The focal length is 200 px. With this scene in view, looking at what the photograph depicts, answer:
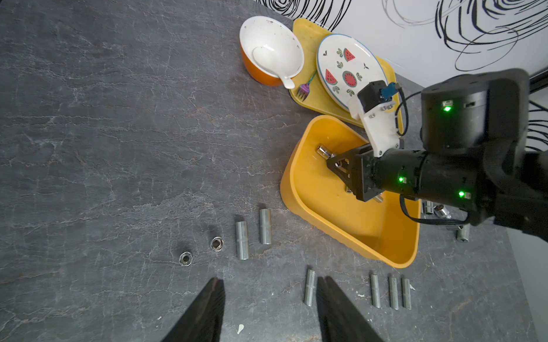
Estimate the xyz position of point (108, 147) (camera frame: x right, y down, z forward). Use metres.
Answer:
(-0.214, -0.029, 0.250)

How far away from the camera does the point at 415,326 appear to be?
1.158 feet

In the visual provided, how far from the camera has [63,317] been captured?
0.630 ft

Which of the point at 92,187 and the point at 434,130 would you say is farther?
the point at 92,187

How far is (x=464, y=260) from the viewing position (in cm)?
45.6

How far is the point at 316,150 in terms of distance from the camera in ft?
1.217

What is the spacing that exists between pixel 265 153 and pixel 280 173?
0.040m

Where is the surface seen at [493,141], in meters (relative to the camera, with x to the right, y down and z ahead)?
(0.192, -0.024, 0.176)

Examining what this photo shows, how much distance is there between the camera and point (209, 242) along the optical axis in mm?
263

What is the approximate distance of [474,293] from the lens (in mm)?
438

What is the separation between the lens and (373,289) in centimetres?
33.4

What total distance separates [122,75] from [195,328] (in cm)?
34.3

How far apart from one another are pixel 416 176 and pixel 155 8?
1.529 feet

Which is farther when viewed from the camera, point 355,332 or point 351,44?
point 351,44

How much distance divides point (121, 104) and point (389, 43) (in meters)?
0.622

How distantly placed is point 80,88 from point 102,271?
222 millimetres

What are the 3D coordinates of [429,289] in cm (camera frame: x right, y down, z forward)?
(30.9, 22.0, 39.1)

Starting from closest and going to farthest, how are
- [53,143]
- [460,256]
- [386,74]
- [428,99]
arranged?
[428,99], [53,143], [460,256], [386,74]

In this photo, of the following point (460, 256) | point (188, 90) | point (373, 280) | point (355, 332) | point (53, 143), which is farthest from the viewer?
point (460, 256)

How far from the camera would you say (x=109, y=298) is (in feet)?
0.687

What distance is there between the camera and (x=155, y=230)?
9.62 inches

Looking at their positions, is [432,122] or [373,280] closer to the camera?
[432,122]

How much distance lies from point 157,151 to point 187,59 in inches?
6.41
